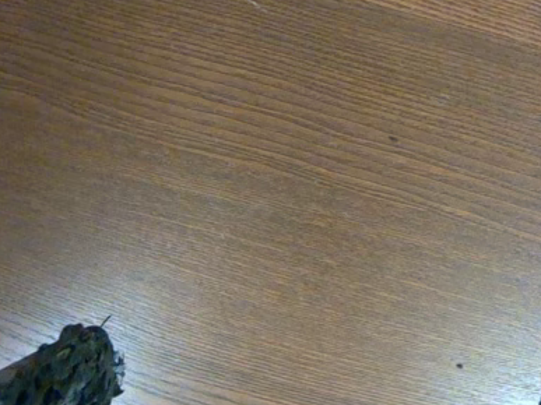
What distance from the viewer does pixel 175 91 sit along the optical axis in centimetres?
27.5

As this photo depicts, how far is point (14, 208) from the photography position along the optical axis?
306mm

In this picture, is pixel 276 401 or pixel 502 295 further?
pixel 276 401

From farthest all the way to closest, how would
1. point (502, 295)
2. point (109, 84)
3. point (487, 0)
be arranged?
point (109, 84), point (502, 295), point (487, 0)

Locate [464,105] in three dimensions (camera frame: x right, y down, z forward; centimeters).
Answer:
(11.0, -5.5, 24.4)

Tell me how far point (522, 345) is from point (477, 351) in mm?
27

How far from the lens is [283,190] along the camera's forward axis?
0.892 ft

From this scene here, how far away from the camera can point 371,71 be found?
25.1 centimetres

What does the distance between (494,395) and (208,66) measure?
265mm

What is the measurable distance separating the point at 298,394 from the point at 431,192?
153 millimetres

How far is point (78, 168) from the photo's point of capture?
294mm

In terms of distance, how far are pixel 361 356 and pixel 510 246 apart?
114 mm

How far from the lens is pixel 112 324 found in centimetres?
30.7

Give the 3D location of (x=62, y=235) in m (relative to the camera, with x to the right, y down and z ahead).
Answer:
(-0.127, 0.020, 0.303)

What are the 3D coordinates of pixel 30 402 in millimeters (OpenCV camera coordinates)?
(-37, 31, 77)

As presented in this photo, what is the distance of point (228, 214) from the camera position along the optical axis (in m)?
0.280

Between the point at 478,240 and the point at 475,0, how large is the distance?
0.137 metres

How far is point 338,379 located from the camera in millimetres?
284

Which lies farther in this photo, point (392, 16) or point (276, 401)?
point (276, 401)

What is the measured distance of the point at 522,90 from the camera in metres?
0.236

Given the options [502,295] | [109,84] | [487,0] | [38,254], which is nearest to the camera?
[487,0]

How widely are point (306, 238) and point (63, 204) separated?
0.496ft
